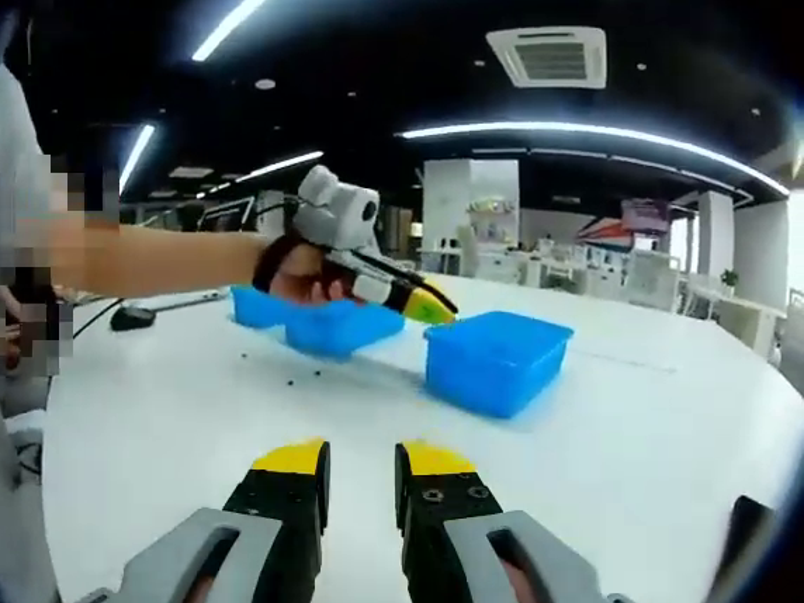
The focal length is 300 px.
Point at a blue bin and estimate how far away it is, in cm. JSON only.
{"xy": [331, 329], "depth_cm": 35.7}
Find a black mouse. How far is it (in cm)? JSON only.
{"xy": [131, 318], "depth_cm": 41.9}
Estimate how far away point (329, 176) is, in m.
0.270
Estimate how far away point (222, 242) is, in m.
0.286
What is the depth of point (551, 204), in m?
4.176
